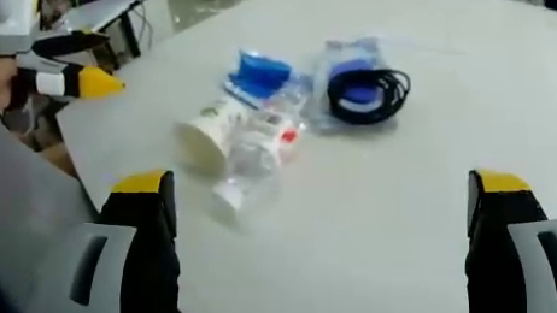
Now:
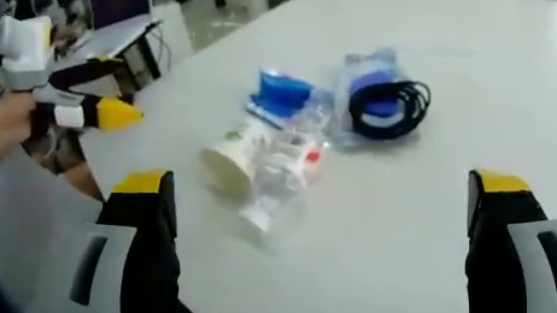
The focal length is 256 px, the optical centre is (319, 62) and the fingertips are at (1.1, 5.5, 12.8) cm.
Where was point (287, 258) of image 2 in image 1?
[260, 238]
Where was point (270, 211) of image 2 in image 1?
[244, 188]
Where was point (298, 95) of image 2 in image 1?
[277, 76]
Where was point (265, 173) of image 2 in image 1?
[240, 151]
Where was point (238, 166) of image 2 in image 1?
[213, 142]
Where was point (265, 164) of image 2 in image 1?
[241, 141]
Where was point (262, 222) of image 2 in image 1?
[235, 199]
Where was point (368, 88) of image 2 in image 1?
[347, 73]
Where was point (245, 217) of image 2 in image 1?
[218, 194]
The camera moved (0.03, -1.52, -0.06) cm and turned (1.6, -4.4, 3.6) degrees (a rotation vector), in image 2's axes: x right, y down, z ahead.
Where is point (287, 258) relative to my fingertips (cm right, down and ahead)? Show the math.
Match in image 1: (260, 238)
Lens distortion: too large to triangulate
Depth ≈ 18.9 cm
Right of the camera ≈ -3.1 cm
Down from the camera ≈ 18.7 cm
From the fingertips = (right, down, depth) - fingertips = (-3.1, 18.7, 18.9) - (1.1, 5.5, 12.8) = (-4.2, 13.2, 6.1) cm
Between the fingers? no
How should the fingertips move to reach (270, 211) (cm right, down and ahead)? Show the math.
Match in image 1: (244, 188)
Lens distortion: too large to triangulate
Depth ≈ 24.1 cm
Right of the camera ≈ -5.4 cm
Down from the camera ≈ 16.2 cm
From the fingertips = (right, down, depth) - fingertips = (-5.4, 16.2, 24.1) - (1.1, 5.5, 12.8) = (-6.5, 10.7, 11.3) cm
Between the fingers? no
